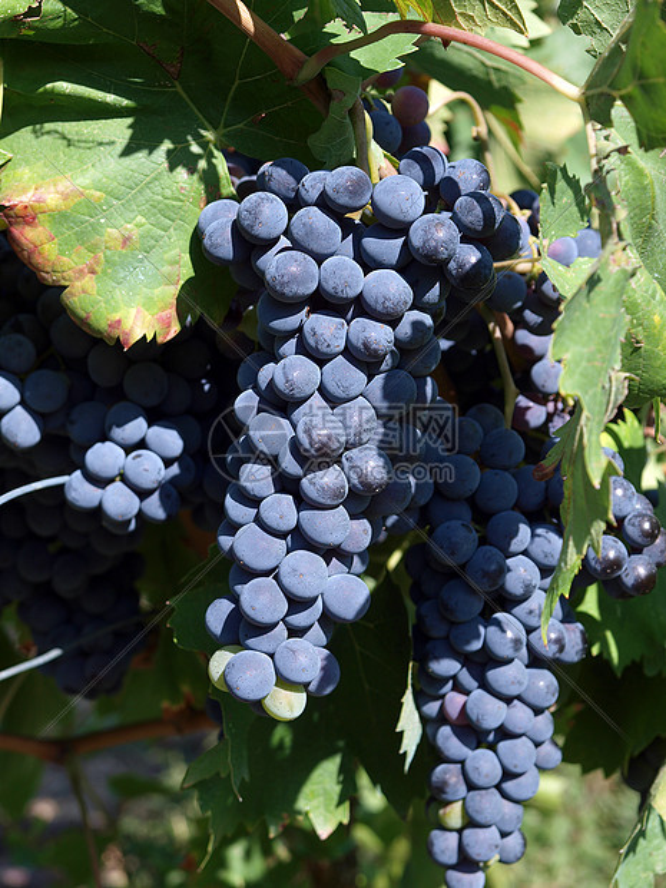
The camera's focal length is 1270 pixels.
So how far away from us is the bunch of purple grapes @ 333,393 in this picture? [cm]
About 45.7 cm
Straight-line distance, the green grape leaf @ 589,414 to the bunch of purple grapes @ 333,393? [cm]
About 9.5 cm
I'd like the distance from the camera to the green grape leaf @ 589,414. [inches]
About 16.2 in
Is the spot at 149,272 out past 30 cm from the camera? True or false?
True
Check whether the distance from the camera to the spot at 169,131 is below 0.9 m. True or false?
True
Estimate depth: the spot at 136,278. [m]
About 0.502 m
